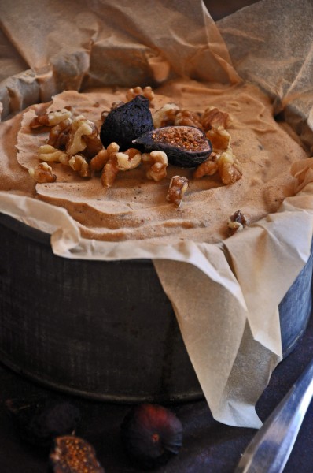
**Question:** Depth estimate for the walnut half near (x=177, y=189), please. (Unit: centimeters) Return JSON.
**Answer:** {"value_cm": 62.2}

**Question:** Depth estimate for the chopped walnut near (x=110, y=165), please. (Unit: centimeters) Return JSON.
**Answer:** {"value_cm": 63.3}

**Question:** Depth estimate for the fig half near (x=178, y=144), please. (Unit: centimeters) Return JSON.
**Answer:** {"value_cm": 64.4}

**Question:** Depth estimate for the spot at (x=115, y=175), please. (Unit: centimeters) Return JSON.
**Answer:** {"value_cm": 63.6}

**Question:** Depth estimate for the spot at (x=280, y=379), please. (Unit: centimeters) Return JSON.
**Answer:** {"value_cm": 65.6}

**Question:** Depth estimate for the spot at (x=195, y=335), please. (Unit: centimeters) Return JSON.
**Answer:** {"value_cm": 59.1}

